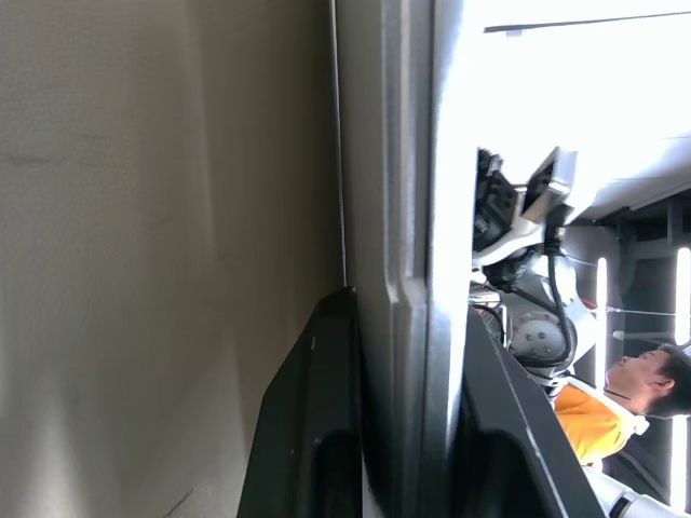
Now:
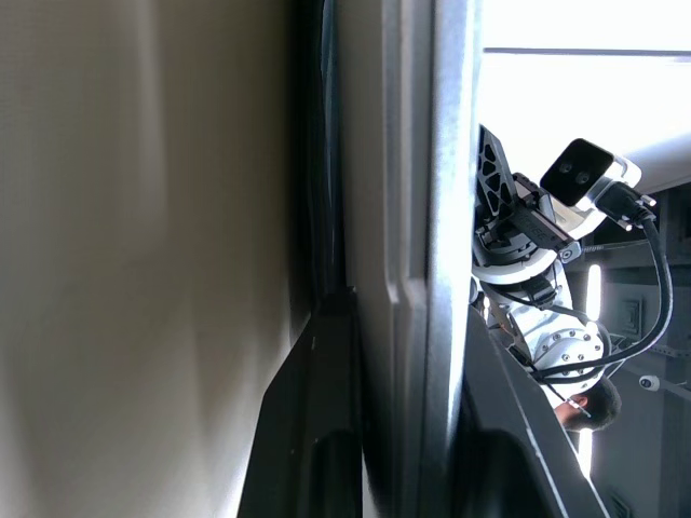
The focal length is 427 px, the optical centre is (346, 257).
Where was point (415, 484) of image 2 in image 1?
on the gripper
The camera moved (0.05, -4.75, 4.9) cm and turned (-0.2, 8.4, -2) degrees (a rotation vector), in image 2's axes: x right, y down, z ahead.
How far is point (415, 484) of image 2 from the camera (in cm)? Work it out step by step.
In image 1: it moves with the camera, so can't triangulate
Depth by eye: about 6.3 cm
